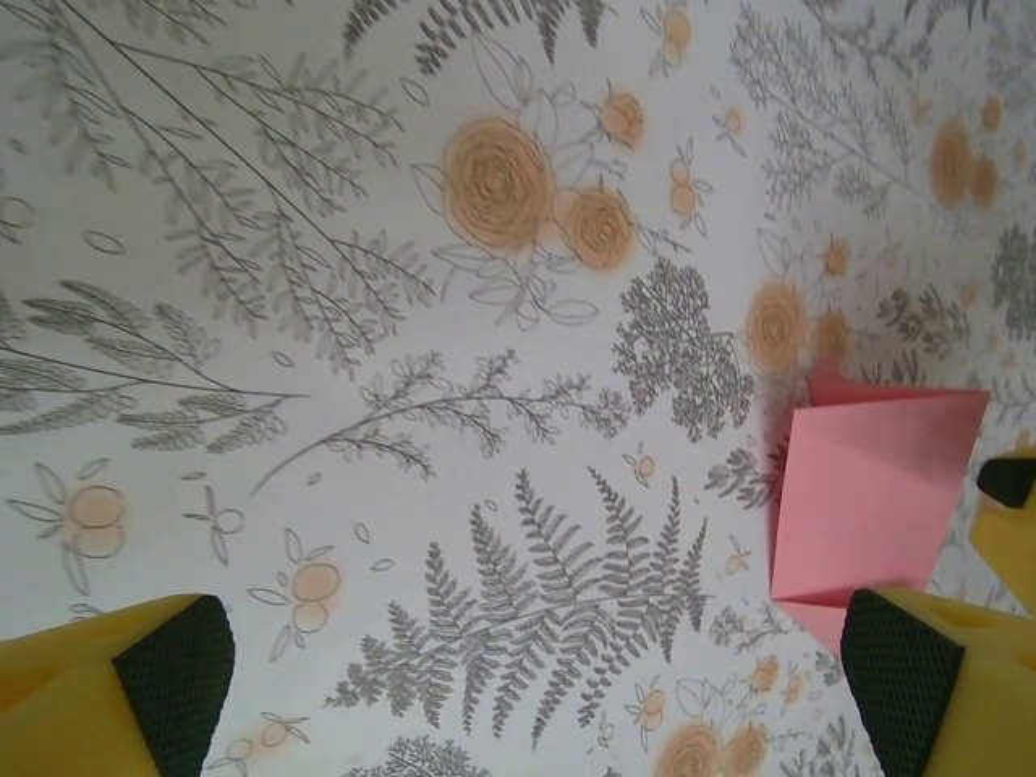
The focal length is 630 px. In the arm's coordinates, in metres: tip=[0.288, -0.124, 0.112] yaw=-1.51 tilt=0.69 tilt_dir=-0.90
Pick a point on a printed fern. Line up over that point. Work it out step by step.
Printed fern: pixel (559, 607)
Where the gripper would land: (334, 491)
Offset right in the picture ≈ 0.079 m
Offset up in the picture ≈ -0.054 m
Picture right, in the arm's axes = (cos(yaw), sin(yaw)) = (cos(-1.51), sin(-1.51)) = (0.061, -0.998)
Picture up, in the arm's axes = (-sin(yaw), cos(yaw)) = (0.998, 0.061)
Move = offset right × picture right + offset up × picture up = 0.079 × (0.061, -0.998) + (-0.054) × (0.998, 0.061) = (-0.049, -0.082) m
Goal = tip + move = (0.288, -0.124) + (-0.049, -0.082) = (0.239, -0.206) m
Length of the move = √((-0.049)² + (-0.082)²) = 0.096 m
Already lined up (within 0.02 m)? 0.096 ≥ 0.02, so no
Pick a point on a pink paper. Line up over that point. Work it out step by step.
Pink paper: pixel (879, 454)
Where the gripper would land: (334, 491)
Offset right in the picture ≈ 0.232 m
Offset up in the picture ≈ -0.011 m, ignoring height (the point only appears above the landing spot because of the viewpoint)
Picture right, in the arm's axes = (cos(yaw), sin(yaw)) = (cos(-1.51), sin(-1.51)) = (0.061, -0.998)
Picture up, in the arm's axes = (-sin(yaw), cos(yaw)) = (0.998, 0.061)
Move = offset right × picture right + offset up × picture up = 0.232 × (0.061, -0.998) + (-0.011) × (0.998, 0.061) = (0.003, -0.232) m
Goal = tip + move = (0.288, -0.124) + (0.003, -0.232) = (0.291, -0.356) m
Length of the move = √(0.003² + (-0.232)²) = 0.232 m
Already lined up (within 0.02 m)? 0.232 ≥ 0.02, so no
